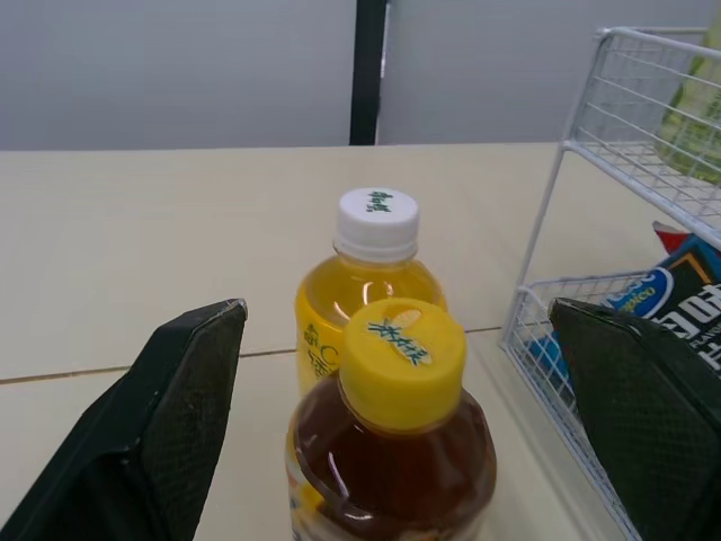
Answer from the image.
Query: The surface at (678,268) vs the surface at (364,482), which is nearer the lens? Reply in plain English.
Result: The surface at (364,482), by the look of it.
Query: Can you tell if the brown bottle seen at (394,473) is more than 3 inches away from the camera? (Y/N)
Result: Y.
Query: How far from the brown bottle seen at (394,473) is the surface at (537,451)? Reply in plain English.
Result: It comes to 7.4 inches.
